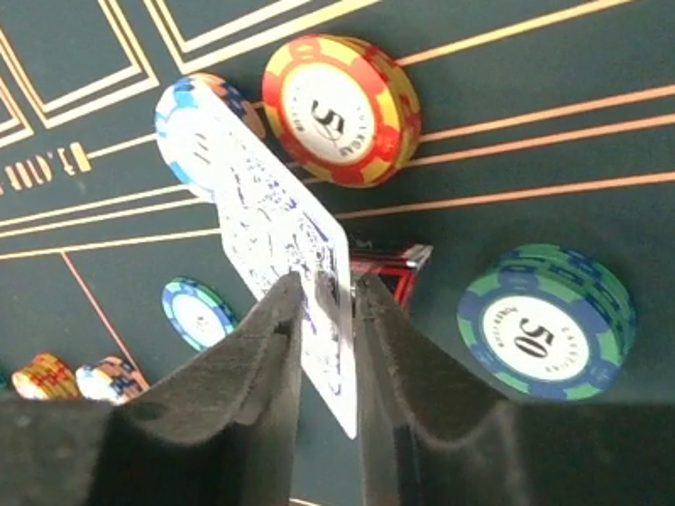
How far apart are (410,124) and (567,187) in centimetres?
4.0

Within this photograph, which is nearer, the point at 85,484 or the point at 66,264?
the point at 85,484

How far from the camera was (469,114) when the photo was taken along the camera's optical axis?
157 mm

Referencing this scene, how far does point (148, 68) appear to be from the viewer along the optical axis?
211 mm

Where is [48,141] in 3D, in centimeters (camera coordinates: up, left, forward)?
(4.6, 12.0, 27.0)

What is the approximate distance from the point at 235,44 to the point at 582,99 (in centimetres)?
9.7

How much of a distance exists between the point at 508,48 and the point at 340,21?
43 millimetres

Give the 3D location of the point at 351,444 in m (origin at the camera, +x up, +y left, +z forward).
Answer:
(-0.076, -0.005, 0.273)

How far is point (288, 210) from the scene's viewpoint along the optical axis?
15.4cm

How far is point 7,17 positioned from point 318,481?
0.23m

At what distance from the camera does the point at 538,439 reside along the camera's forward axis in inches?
1.33

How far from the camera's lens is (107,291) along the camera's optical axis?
12.46 inches

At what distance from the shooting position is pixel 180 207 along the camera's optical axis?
9.65 inches

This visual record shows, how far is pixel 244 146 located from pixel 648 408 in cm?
14.1

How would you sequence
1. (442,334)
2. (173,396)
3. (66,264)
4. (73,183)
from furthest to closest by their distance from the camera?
(66,264) > (73,183) > (442,334) > (173,396)

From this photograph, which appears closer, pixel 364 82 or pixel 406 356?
pixel 406 356

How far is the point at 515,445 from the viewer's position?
1.33 inches

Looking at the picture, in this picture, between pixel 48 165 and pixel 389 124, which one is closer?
pixel 389 124

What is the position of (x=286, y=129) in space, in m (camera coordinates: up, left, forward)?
(0.033, 0.014, 0.174)

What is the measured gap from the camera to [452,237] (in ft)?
0.60

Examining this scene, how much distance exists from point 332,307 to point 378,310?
0.097ft

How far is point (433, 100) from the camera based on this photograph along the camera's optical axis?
0.527 ft

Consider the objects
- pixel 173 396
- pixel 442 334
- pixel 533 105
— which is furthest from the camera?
pixel 442 334
